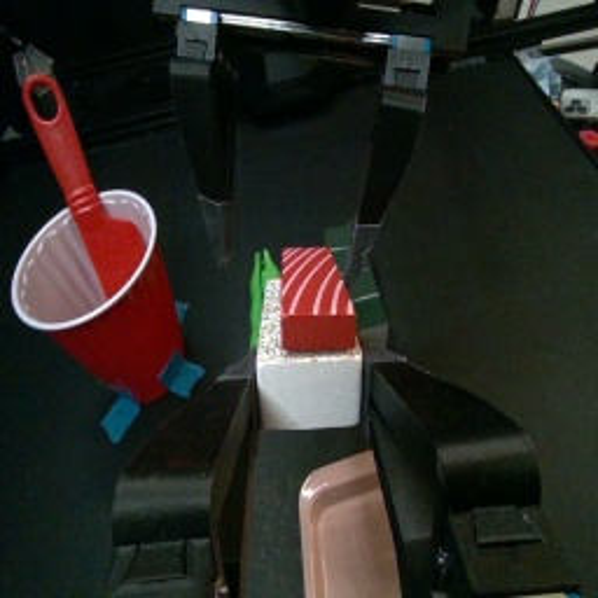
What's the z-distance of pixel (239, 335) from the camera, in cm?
Depth: 35.1 cm.

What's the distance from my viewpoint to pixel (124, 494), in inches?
It's about 2.8 in away.

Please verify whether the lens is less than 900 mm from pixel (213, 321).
yes

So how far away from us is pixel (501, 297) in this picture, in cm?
Looks like 33.1 cm.

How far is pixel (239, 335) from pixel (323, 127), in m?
roughly 0.258 m

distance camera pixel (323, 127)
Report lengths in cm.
I'd say 48.9 cm.

